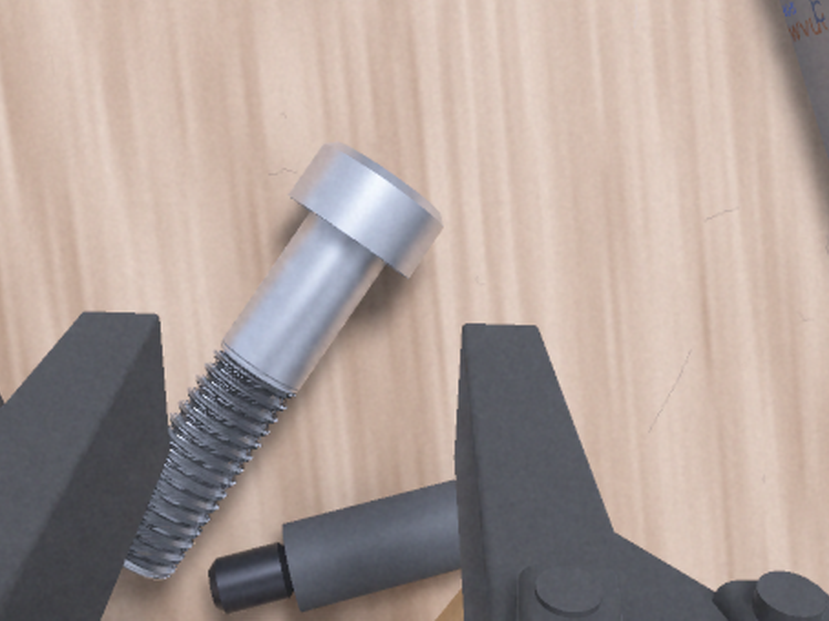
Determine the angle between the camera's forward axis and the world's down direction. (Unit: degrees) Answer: 9
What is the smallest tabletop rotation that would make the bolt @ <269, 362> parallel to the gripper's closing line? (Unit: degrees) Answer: 57
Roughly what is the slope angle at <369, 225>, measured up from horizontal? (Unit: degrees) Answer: 4
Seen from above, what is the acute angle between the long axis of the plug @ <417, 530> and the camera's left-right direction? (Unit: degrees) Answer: 12
